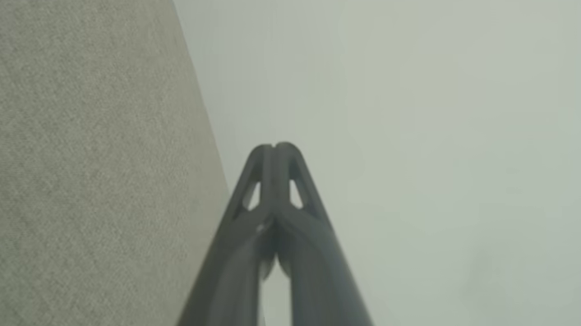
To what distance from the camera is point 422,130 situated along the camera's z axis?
71.8cm

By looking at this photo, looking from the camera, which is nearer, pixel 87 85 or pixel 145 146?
pixel 87 85

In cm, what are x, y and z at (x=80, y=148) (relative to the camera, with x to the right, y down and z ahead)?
(-11.7, -0.9, 22.4)

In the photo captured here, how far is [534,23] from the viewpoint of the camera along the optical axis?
0.580 m

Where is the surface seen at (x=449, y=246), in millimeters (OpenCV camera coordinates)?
(350, 182, 900)

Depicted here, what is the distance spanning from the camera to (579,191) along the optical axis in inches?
30.45

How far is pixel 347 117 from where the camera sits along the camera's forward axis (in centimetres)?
70.6

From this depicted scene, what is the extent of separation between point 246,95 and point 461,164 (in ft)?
1.383

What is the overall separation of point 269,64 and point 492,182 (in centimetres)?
49.0

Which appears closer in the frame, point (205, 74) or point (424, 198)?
point (205, 74)

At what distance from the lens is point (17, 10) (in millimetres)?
181

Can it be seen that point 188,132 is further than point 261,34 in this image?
No

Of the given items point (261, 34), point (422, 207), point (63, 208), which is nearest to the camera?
point (63, 208)

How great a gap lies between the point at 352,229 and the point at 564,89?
18.62 inches

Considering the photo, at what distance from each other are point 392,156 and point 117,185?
58.3 centimetres

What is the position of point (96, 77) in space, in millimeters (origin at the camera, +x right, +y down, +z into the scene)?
(-117, -52, 240)

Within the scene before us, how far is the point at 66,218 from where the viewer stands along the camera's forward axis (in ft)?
0.694

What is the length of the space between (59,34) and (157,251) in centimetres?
16.8

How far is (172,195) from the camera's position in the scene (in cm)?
33.8

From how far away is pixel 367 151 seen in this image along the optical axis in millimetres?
752

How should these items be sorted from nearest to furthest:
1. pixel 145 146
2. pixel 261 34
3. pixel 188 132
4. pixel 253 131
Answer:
pixel 145 146
pixel 188 132
pixel 261 34
pixel 253 131

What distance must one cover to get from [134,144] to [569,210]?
86.0cm

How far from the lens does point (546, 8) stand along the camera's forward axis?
56.4cm
